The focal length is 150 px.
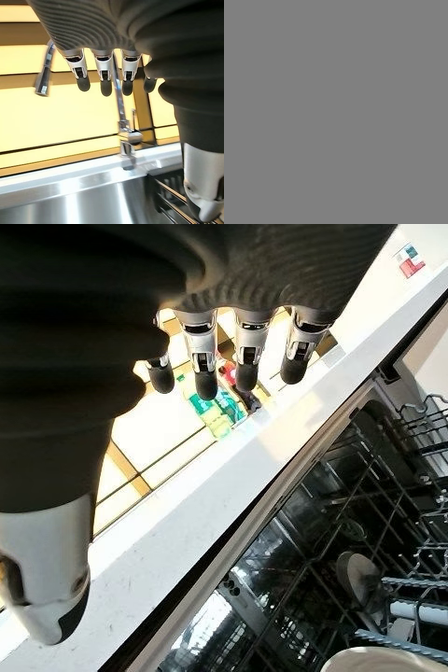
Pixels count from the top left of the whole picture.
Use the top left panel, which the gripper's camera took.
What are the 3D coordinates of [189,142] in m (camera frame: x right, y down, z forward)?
(0.037, 0.014, 0.069)

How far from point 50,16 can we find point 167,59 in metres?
0.06

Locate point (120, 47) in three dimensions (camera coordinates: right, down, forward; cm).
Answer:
(0.5, -3.8, 8.8)

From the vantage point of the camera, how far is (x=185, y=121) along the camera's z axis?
0.219 ft

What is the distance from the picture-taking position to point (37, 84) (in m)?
0.45

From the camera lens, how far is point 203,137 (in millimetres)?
63

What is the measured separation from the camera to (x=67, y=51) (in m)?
0.10

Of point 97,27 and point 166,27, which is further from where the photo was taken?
point 97,27

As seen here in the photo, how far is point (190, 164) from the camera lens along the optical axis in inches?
2.90

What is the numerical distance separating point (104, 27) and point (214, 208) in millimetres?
109

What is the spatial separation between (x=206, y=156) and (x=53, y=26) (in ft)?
0.32

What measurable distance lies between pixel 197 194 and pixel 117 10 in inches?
3.71

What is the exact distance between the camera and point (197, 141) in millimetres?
66

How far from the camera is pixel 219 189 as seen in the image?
70 millimetres

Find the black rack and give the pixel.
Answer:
(170, 196)

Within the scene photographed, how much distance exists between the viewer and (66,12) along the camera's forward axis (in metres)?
0.07

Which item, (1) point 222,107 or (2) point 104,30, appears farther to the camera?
(2) point 104,30
